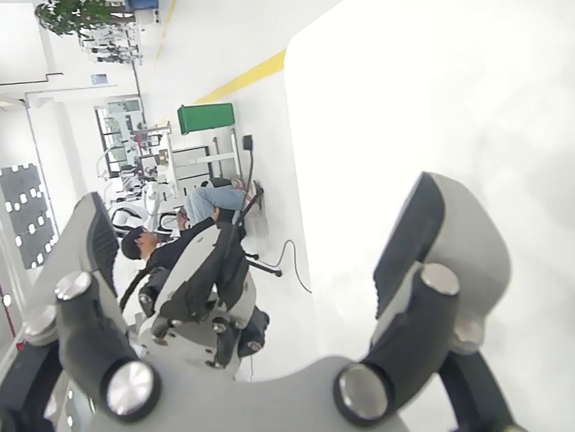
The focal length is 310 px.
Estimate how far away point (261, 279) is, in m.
2.89
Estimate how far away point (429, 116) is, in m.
0.27
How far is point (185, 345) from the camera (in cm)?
18.3
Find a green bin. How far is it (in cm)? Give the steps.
Pixel: (209, 116)
Edges: (178, 121), (233, 111)
Size in the image = √((233 − 178)² + (121 − 111)²) = 56 px
Physical size ≈ 47.3 cm
Depth = focal length × physical size ÷ size in the image = 310 × 47.3 ÷ 56 = 261.8 cm
